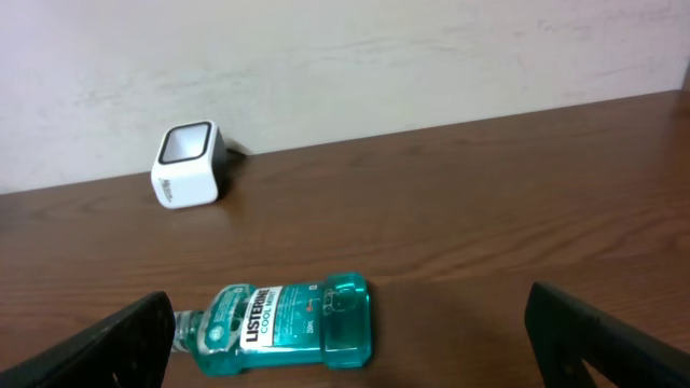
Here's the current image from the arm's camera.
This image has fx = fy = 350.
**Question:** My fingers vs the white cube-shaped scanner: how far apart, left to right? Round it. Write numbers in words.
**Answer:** Left: twenty-one centimetres

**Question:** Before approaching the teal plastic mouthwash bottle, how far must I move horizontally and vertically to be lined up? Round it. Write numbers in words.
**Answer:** Left: three centimetres, down: twelve centimetres

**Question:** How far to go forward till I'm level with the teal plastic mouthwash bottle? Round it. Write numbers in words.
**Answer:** Twelve centimetres

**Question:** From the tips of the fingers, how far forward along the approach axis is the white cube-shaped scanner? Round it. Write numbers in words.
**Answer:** Thirty-seven centimetres

